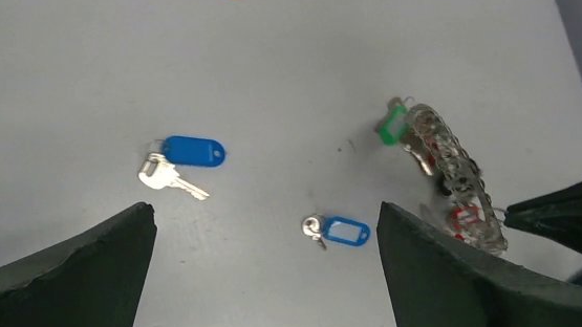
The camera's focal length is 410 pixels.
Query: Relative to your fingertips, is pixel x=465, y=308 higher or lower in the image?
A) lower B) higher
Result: A
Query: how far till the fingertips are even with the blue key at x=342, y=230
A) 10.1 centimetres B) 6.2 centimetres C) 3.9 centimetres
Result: A
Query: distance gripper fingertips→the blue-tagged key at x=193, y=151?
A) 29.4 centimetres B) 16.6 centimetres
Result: B
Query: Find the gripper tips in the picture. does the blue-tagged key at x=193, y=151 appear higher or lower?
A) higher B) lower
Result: A
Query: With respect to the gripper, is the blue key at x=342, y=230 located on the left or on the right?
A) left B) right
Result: B
